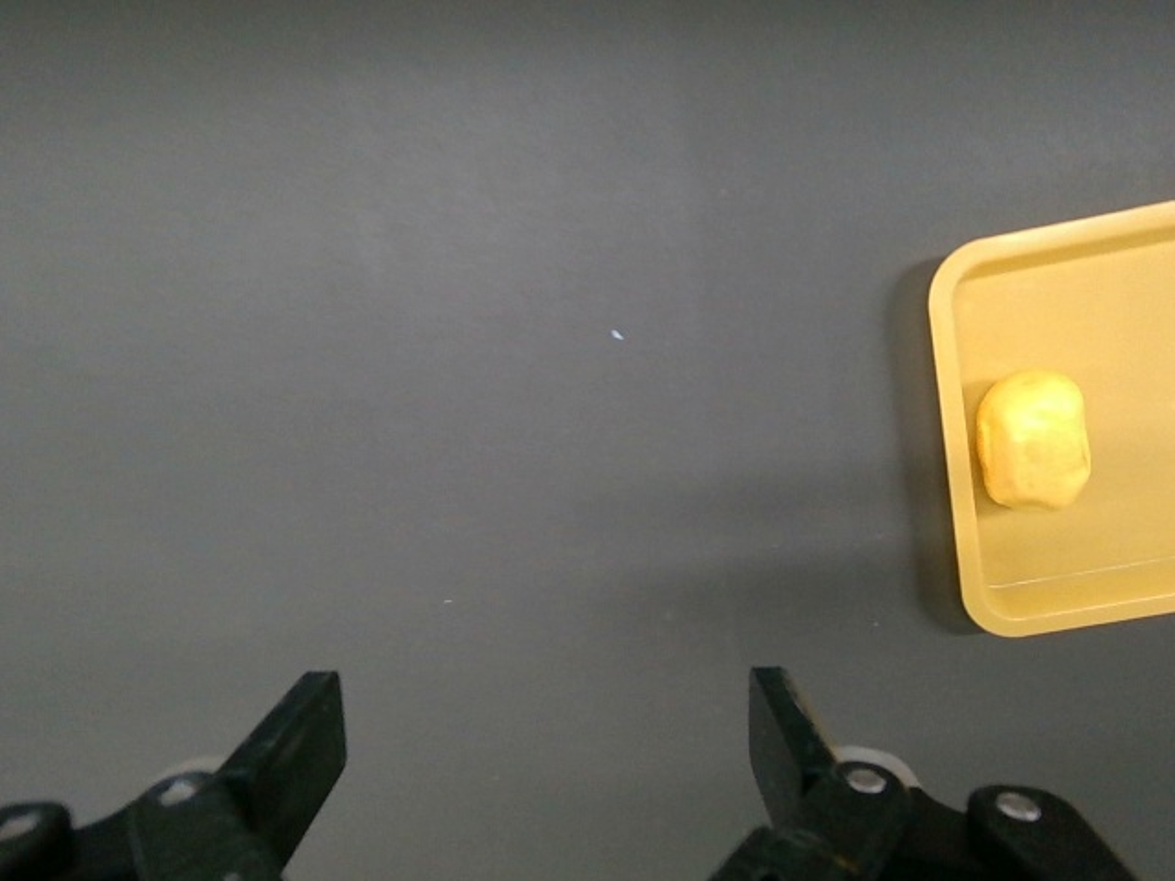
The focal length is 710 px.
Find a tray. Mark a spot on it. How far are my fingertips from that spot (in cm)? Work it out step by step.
Where the fingertips would meet: pixel (548, 717), depth ≈ 16.4 cm
Tray: pixel (1071, 298), depth ≈ 46.3 cm
Ahead = object depth − fingertip depth = 46.3 − 16.4 = 29.9 cm
Right of the fingertips ≈ 32.4 cm
Down from the fingertips ≈ -16.1 cm
Distance = √(ahead² + right² + down²) = √(29.9² + 32.4² + (-16.1)²) = 46.9 cm
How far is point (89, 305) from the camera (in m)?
0.490
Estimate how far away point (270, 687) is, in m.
0.532
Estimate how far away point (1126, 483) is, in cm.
48.2
